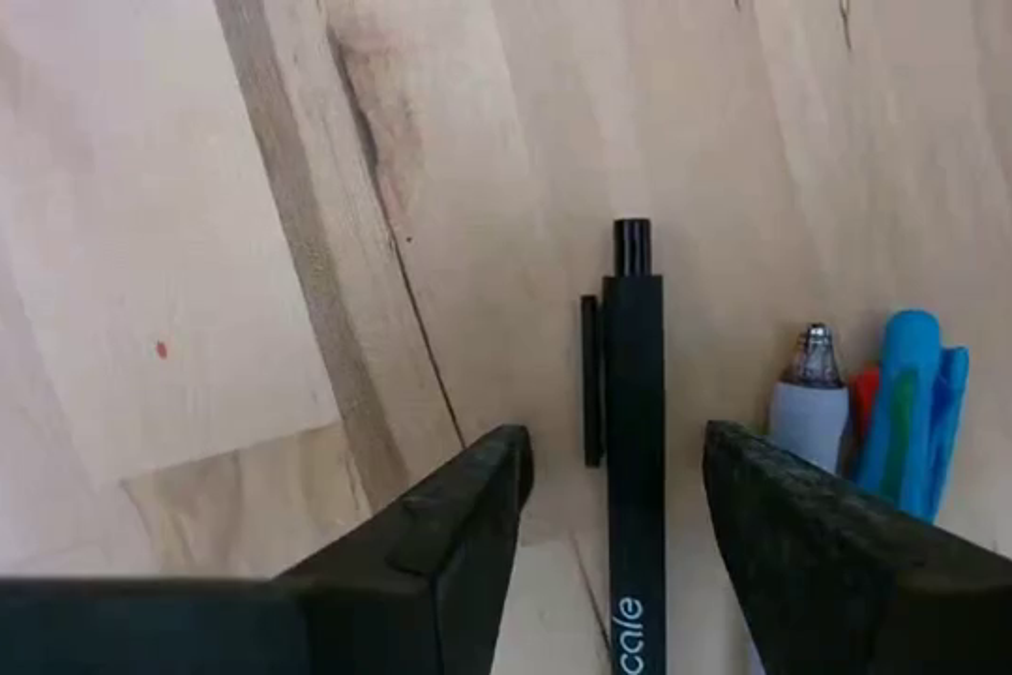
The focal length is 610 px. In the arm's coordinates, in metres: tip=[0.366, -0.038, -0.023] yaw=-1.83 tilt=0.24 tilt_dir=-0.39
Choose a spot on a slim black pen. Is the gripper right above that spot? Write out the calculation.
Slim black pen: at (634, 471)
Spot straight below the gripper: (609, 442)
Error right in the image ≈ 0.001 m
Error up in the image ≈ 0.001 m
Image right, in the arm's axes = (cos(yaw), sin(yaw)) = (cos(-1.83), sin(-1.83)) = (-0.256, -0.967)
Image up, in the arm's axes = (-sin(yaw), cos(yaw)) = (0.967, -0.256)
Move = error right · image right + error up · image up = 0.001 · (-0.256, -0.967) + 0.001 · (0.967, -0.256) = (0.001, -0.001) m
New position = tip + move = (0.366, -0.038) + (0.001, -0.001) = (0.367, -0.039) m
Length of the move = √(0.001² + (-0.001)²) = 0.001 m
Lined up (within 0.02 m)? 0.001 < 0.02, so yes
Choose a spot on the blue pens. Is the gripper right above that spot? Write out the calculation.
Blue pens: at (909, 413)
Spot straight below the gripper: (609, 442)
Error right in the image ≈ 0.041 m
Error up in the image ≈ 0.011 m
Image right, in the arm's axes = (cos(yaw), sin(yaw)) = (cos(-1.83), sin(-1.83)) = (-0.256, -0.967)
Image up, in the arm's axes = (-sin(yaw), cos(yaw)) = (0.967, -0.256)
Move = error right · image right + error up · image up = 0.041 · (-0.256, -0.967) + 0.011 · (0.967, -0.256) = (0.000, -0.042) m
New position = tip + move = (0.366, -0.038) + (0.000, -0.042) = (0.366, -0.080) m
Length of the move = √(0.000² + (-0.042)²) = 0.042 m
Lined up (within 0.02 m)? 0.042 ≥ 0.02, so no
